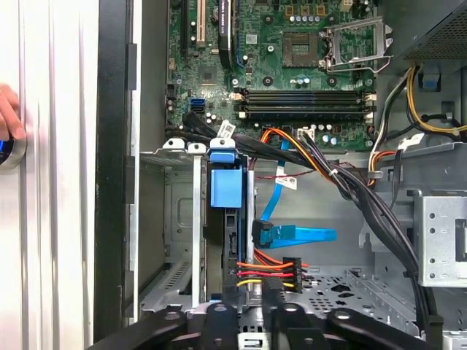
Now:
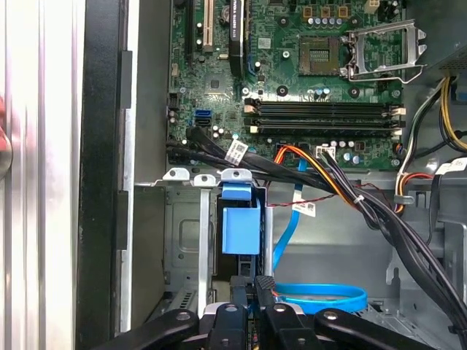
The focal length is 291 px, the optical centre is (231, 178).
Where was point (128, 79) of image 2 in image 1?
[134, 66]
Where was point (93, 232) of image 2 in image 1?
[107, 188]
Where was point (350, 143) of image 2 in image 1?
[328, 126]
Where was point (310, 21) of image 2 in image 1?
[291, 19]
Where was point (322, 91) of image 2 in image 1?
[303, 81]
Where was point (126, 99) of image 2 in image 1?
[132, 82]
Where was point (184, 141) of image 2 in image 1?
[181, 127]
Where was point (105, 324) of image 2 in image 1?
[117, 262]
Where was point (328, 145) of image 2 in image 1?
[308, 128]
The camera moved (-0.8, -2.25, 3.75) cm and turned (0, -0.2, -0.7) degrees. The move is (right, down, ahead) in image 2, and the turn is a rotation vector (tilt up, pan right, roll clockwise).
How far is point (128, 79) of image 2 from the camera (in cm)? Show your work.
Match in image 1: (134, 66)
Lens distortion: small
Without the rotation = (134, 66) rotated by (0, 0.2, 0.7) degrees = (137, 65)
Parallax in y = 65 - 79 = -14 px
Pixels from centre = 65 - 178 = -113 px
Depth = (focal length * move down - pixels from centre * move ahead) / parallax = (291 * (-2.25) - (-113) * 3.75) / (-14) = (-654.75 - (-423.75)) / (-14) = -231 / (-14) = 16.5 cm
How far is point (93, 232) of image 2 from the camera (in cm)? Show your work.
Match in image 1: (107, 188)
Lens distortion: small
Without the rotation = (107, 188) rotated by (0, 0.2, 0.7) degrees = (108, 186)
Parallax in y = 186 - 232 = -46 px
Pixels from centre = 186 - 178 = 8 px
Depth = (focal length * move down - pixels from centre * move ahead) / parallax = (291 * (-2.25) - 8 * 3.75) / (-46) = (-654.75 - 30) / (-46) = -684.75 / (-46) = 14.9 cm
